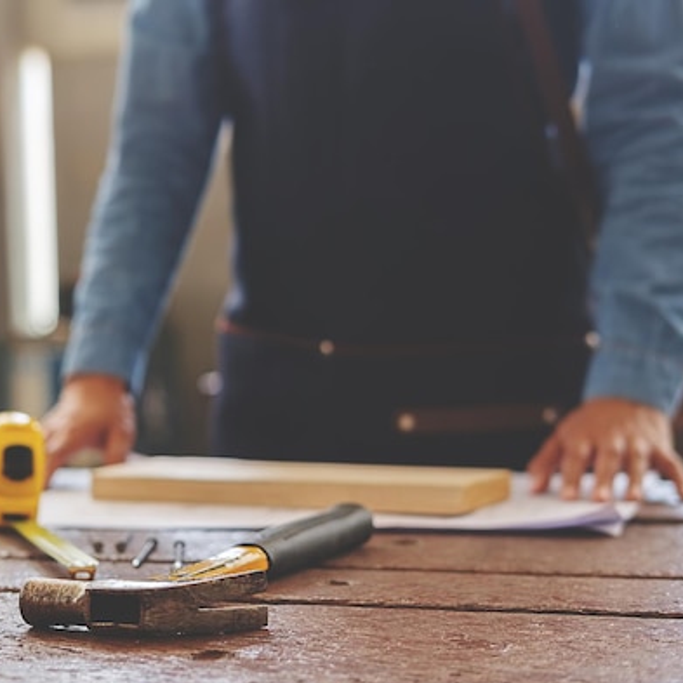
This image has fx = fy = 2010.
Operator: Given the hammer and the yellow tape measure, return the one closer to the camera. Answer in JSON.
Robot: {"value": "hammer"}
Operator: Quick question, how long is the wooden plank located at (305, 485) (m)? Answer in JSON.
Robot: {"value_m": 0.34}
